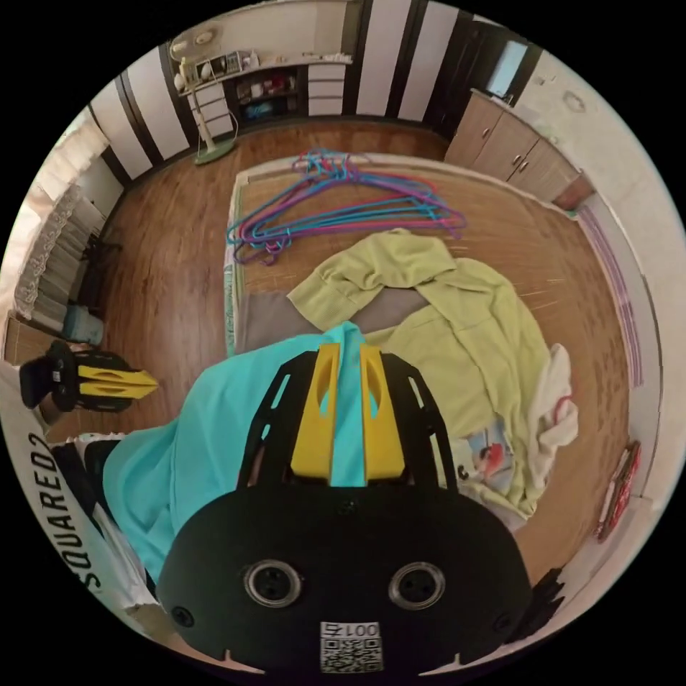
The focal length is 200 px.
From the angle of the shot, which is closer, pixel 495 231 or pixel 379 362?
pixel 379 362

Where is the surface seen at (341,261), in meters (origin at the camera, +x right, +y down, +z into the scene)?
(-0.003, -0.142, 0.334)

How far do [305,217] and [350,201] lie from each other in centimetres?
11.6

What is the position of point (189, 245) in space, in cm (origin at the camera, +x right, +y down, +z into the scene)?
(-104.3, -66.9, 104.3)

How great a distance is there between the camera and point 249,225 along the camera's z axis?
339mm

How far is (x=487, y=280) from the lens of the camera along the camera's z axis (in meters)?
0.342

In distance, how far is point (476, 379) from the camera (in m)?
0.311

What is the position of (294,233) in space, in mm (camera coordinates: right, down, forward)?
(-94, -212, 351)

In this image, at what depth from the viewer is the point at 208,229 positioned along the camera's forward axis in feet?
3.523

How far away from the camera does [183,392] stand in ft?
2.882

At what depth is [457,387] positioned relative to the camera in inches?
12.12

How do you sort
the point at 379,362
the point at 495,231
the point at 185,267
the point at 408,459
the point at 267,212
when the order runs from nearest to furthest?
1. the point at 408,459
2. the point at 379,362
3. the point at 267,212
4. the point at 495,231
5. the point at 185,267

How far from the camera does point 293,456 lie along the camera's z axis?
6.1 cm

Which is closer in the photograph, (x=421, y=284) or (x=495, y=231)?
(x=421, y=284)

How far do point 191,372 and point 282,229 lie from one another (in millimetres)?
970

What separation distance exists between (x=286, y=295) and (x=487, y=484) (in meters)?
0.530

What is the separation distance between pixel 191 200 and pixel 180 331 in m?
1.180

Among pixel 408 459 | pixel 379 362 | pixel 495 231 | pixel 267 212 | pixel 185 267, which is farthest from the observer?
pixel 185 267

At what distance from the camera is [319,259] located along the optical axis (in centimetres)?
35.8

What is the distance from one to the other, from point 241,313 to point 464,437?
1.476 ft

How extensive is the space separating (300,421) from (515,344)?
450mm

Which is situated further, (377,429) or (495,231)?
(495,231)

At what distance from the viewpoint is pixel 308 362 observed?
10.2 cm
